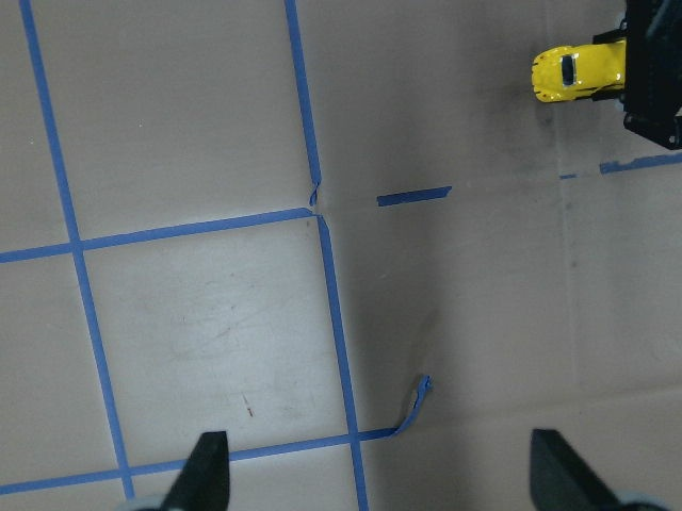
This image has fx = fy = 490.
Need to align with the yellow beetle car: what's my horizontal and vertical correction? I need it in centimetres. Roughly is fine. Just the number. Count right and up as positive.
18, 18
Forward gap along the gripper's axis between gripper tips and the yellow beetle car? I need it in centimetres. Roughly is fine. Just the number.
27
